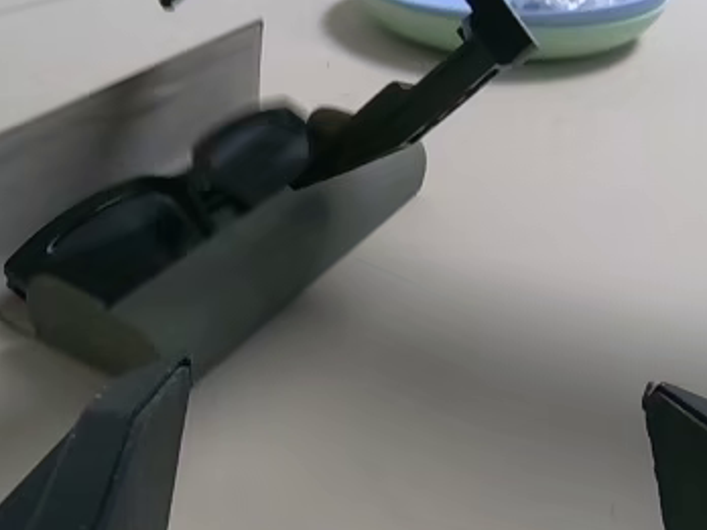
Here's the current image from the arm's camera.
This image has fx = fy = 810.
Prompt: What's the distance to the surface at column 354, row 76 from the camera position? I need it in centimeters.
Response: Looks like 44.3 centimeters.

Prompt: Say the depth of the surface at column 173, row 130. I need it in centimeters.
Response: The depth is 31.8 centimeters.

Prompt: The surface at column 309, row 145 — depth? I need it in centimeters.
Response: Close to 30.8 centimeters.

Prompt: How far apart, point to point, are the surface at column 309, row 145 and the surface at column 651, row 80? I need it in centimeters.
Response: It comes to 23.3 centimeters.

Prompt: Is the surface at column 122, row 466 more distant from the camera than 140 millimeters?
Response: no

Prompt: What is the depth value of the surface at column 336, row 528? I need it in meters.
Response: About 0.200 meters.

